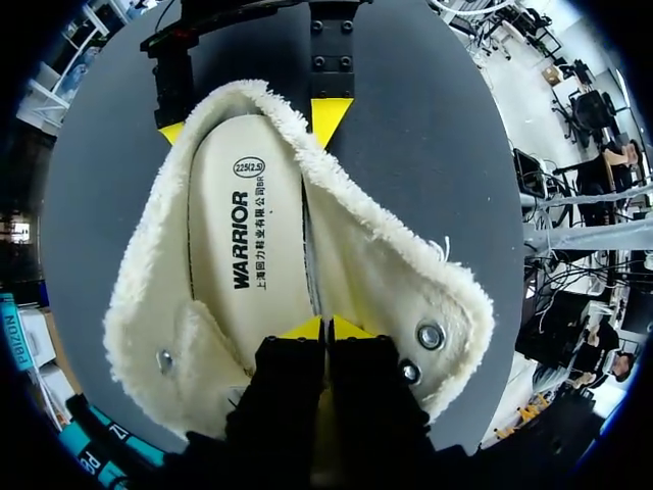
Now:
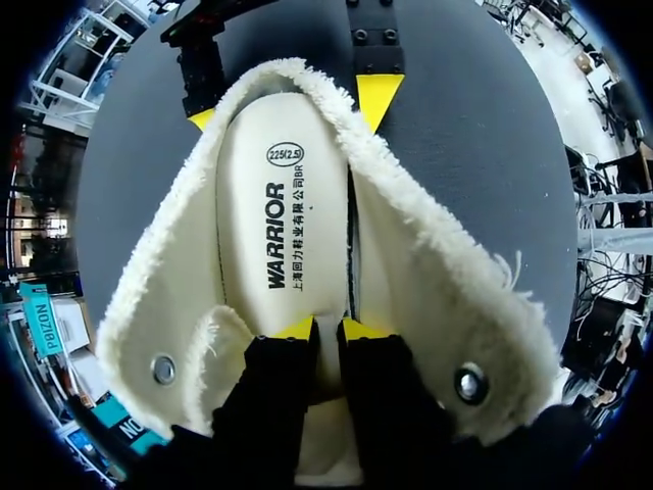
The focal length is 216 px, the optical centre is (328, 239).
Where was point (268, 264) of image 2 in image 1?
[234, 265]
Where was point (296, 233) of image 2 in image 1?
[258, 235]
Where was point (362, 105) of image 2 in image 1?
[315, 126]
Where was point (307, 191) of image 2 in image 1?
[268, 198]
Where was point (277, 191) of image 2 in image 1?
[241, 198]
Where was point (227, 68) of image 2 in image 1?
[197, 77]
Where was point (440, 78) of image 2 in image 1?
[394, 94]
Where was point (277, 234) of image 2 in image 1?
[241, 236]
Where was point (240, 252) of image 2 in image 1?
[208, 256]
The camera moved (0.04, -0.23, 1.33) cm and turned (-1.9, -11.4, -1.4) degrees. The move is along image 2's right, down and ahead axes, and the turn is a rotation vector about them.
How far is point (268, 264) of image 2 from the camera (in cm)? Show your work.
Match in image 1: (234, 265)
Lens distortion: too large to triangulate
Depth ≈ 9.6 cm
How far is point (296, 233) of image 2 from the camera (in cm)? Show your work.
Match in image 1: (258, 235)
Lens distortion: small
Without the rotation = (258, 235) rotated by (1.9, 11.4, 1.4) degrees = (303, 227)
Shift in x = 303 - 296 = 7 px, too small to triangulate
Depth ≈ 9.5 cm
